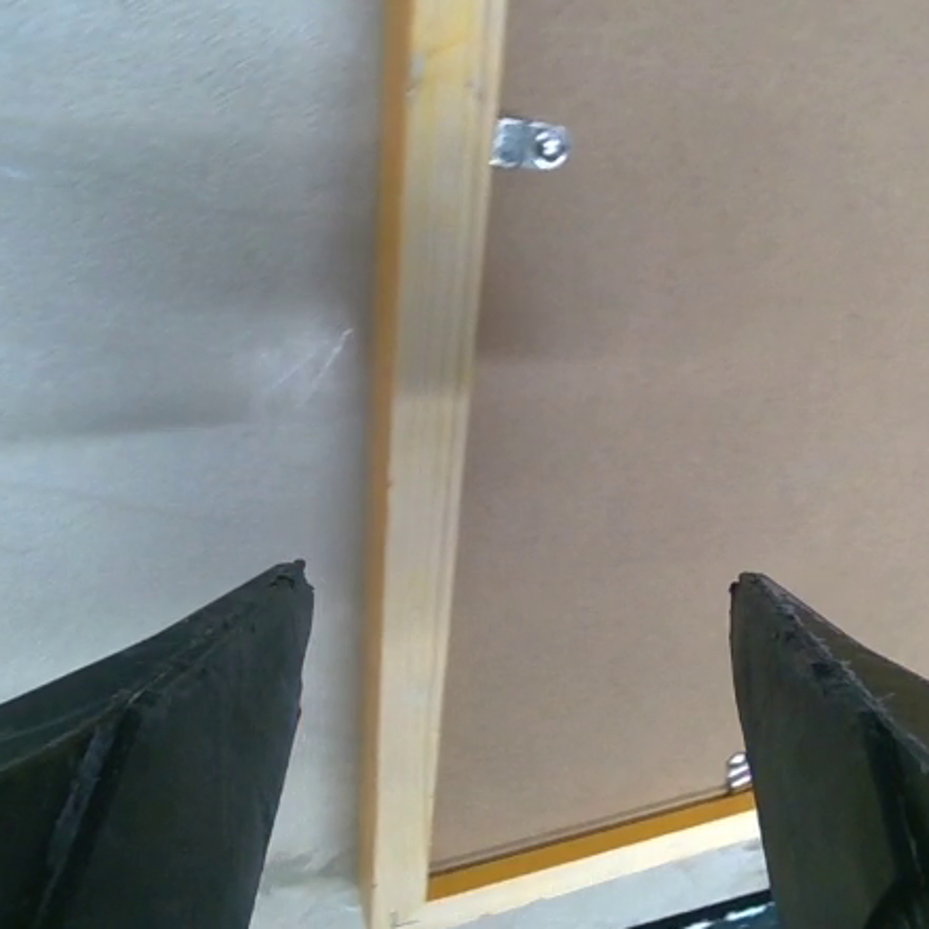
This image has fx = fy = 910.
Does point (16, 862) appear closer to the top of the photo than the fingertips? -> no
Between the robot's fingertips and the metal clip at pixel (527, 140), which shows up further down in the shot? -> the robot's fingertips
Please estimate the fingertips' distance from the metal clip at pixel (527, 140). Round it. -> 8 cm
